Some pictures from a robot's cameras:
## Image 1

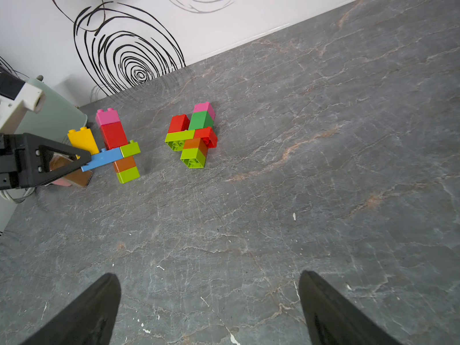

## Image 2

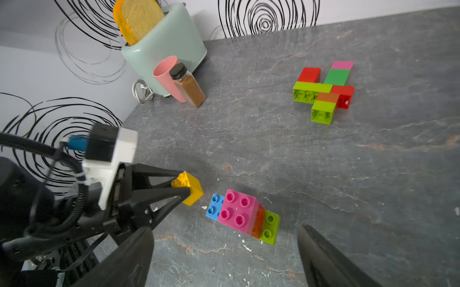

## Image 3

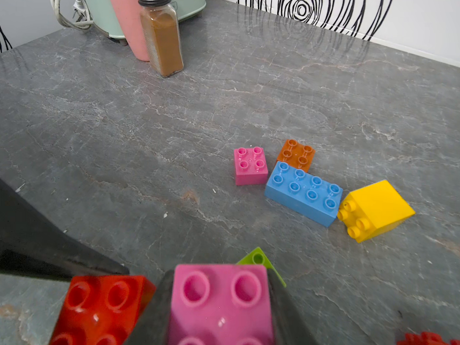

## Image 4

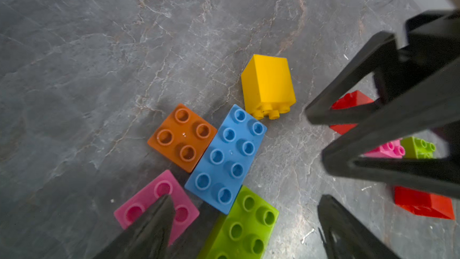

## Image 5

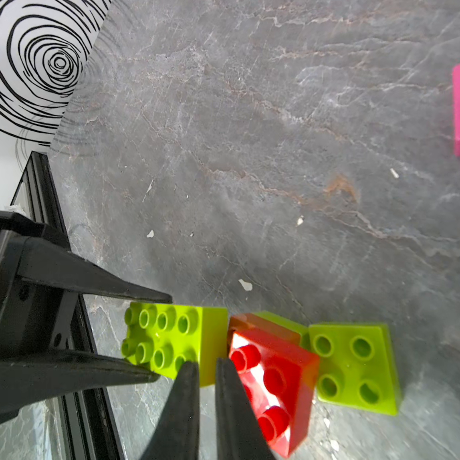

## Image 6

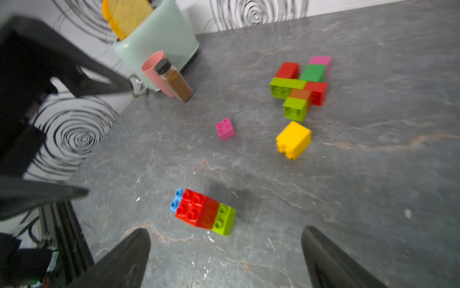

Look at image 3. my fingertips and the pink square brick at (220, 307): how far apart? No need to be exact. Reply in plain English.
approx 28 millimetres
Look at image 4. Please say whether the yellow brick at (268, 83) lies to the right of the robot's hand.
yes
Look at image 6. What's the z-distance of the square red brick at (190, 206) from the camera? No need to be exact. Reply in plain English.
About 182 millimetres from the camera.
